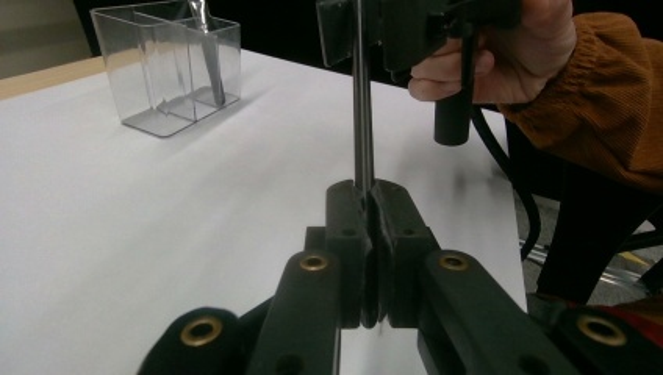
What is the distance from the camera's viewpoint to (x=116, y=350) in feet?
0.535

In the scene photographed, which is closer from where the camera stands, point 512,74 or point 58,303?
point 58,303

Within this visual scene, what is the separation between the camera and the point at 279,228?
246 mm

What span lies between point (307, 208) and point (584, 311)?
0.219 metres

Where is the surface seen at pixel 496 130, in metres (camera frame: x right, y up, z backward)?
(0.220, 0.077, -0.452)

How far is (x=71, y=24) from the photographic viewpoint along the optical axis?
133.6 centimetres

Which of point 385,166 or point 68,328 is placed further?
point 385,166

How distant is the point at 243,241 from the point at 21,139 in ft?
0.734

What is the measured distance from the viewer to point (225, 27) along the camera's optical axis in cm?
36.3

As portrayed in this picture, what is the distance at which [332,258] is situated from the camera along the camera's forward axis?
73 millimetres

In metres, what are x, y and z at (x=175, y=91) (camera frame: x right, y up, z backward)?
(-0.143, 0.089, -0.310)

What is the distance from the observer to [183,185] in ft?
0.885

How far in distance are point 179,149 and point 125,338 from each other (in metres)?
0.182

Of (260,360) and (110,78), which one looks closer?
(260,360)

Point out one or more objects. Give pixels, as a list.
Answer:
- clear holder [168, 66]

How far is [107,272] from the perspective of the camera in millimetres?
197

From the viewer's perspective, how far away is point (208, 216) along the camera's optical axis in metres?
0.246

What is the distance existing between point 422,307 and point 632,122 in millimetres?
291
